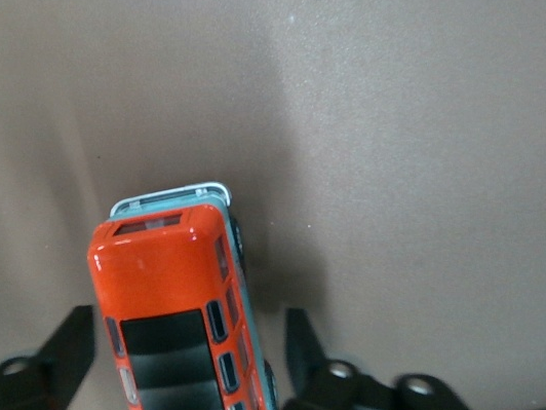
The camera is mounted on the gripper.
I'm the arm. In my wrist camera, how far is the bus at pixel (166, 265) above or below where I'm pointing?
up by 3.8cm

how far sideways is the bus at pixel (166, 265) from the tool tip
left by 0.6cm

